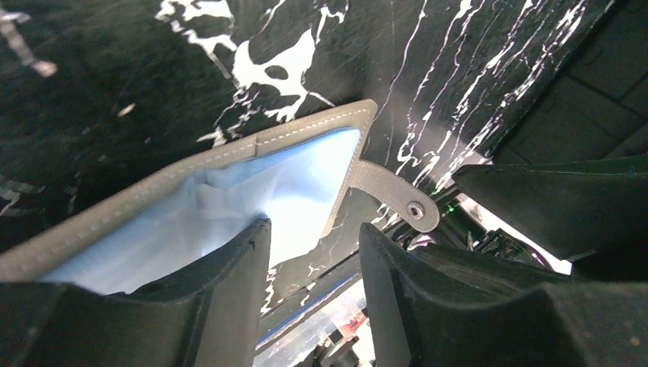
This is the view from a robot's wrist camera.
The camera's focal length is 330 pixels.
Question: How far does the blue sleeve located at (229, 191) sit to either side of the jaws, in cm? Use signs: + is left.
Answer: 2.8

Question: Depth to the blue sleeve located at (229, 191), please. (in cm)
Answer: 11.5

